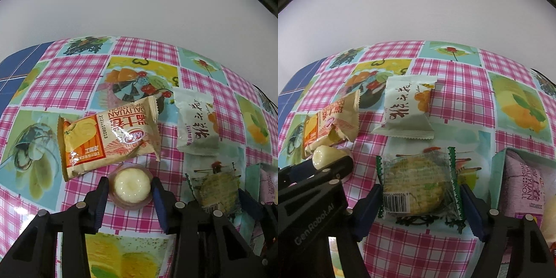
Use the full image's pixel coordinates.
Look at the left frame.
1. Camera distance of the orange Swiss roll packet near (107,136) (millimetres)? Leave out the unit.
110
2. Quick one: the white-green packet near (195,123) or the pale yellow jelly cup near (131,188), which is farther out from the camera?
white-green packet
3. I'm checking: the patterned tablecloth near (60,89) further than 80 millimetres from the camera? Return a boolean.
true
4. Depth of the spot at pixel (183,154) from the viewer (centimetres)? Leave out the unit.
14.5
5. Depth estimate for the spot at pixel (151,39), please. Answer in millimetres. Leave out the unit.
234
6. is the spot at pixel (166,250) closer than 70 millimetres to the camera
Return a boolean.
false
